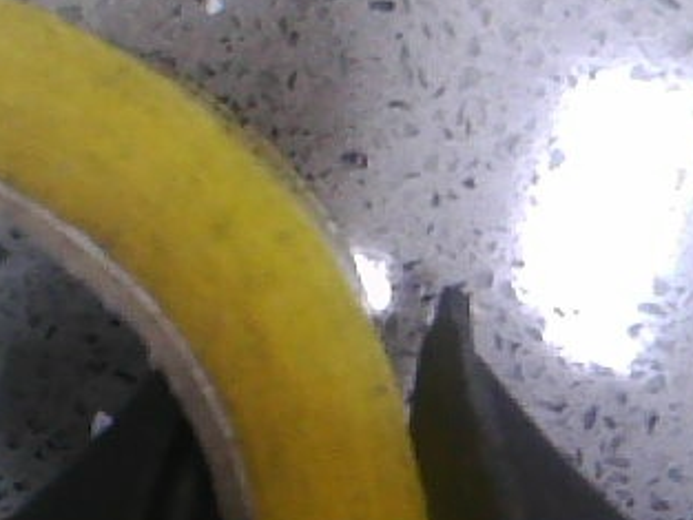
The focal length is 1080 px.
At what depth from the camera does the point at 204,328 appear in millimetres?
94

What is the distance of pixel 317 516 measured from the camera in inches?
3.81

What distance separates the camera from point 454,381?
0.368 feet

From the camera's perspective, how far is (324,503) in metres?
0.10

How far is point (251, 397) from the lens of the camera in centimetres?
9.5

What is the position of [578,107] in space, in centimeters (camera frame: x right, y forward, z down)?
(3.0, 13.9, -2.0)

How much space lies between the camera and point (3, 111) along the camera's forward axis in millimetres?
89

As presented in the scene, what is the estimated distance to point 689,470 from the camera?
0.465 ft

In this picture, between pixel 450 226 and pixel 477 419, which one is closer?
pixel 477 419

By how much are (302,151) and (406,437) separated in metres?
0.05

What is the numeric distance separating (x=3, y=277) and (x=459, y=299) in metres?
0.06

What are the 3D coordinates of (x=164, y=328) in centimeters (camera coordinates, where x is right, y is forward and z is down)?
(-1.6, 9.4, 0.6)

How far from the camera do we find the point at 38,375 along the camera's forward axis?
0.14 metres

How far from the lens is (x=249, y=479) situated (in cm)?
9.6

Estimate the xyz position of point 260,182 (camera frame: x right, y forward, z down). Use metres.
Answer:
(-0.008, 0.096, -0.007)

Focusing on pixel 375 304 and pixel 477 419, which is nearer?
pixel 477 419

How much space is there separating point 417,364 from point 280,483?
37 millimetres

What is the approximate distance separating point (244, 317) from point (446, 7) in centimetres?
6.1

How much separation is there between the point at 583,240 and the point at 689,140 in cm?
1.8

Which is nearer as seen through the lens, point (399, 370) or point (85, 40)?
point (85, 40)
